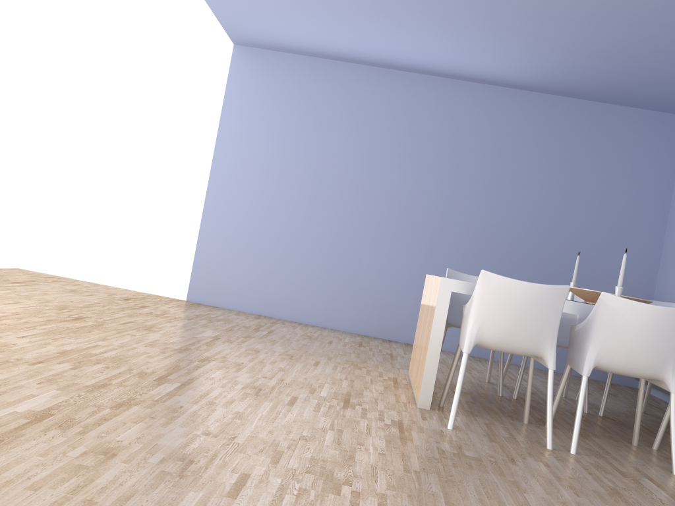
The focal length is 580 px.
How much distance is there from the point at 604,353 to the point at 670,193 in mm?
3579

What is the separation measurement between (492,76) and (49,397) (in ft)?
15.7

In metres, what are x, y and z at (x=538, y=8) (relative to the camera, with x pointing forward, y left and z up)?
(4.10, -1.41, 1.72)

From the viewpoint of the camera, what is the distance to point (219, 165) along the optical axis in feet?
19.8

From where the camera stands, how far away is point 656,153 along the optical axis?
225 inches

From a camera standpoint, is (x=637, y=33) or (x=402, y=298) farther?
(x=402, y=298)

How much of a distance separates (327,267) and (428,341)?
2789 mm

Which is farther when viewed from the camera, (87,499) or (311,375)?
(311,375)

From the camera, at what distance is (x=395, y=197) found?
5.89 meters

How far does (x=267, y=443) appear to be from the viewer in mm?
2149

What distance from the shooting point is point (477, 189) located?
5836 mm

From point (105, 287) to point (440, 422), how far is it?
414 centimetres

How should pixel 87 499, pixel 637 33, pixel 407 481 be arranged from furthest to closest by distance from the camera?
pixel 637 33 > pixel 407 481 > pixel 87 499

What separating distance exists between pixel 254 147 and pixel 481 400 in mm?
3560

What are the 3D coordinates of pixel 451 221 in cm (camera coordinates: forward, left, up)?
(585, -114, 31)

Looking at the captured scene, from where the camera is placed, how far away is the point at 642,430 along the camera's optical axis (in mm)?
3658

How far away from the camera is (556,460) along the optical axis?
263 cm

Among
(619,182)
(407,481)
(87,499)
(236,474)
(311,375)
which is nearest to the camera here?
(87,499)

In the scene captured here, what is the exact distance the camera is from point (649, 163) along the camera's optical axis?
5.72 metres

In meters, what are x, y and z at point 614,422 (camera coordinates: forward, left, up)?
(3.75, -1.78, -1.09)

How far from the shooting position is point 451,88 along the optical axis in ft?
19.3

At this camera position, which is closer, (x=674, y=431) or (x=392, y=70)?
(x=674, y=431)

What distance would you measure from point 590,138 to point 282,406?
14.8 feet
